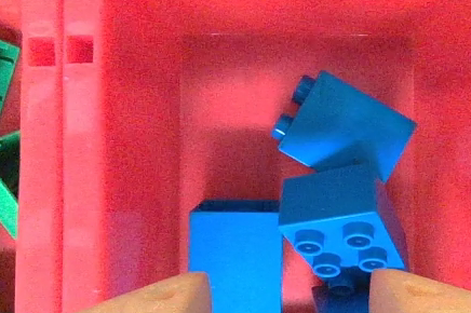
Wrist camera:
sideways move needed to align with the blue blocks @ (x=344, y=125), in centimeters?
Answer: Right 1.9 centimeters.
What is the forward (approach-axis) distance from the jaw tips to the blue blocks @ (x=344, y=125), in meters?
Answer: 0.063 meters.
